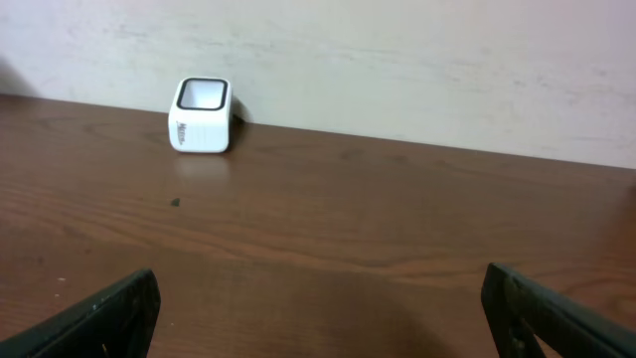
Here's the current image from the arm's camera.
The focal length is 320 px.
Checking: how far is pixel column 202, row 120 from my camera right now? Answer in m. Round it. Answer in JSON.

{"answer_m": 0.46}

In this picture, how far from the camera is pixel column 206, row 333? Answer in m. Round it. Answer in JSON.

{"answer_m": 0.25}

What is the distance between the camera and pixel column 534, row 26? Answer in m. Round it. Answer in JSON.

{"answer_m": 0.47}

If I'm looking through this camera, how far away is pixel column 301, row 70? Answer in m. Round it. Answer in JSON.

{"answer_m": 0.54}

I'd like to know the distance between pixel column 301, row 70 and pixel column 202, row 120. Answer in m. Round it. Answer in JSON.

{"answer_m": 0.19}

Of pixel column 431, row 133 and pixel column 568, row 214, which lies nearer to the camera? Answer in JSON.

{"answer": "pixel column 568, row 214"}

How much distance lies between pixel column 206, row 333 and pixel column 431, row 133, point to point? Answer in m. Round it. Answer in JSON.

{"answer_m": 0.48}

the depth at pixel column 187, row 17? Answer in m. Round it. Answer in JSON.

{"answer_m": 0.53}

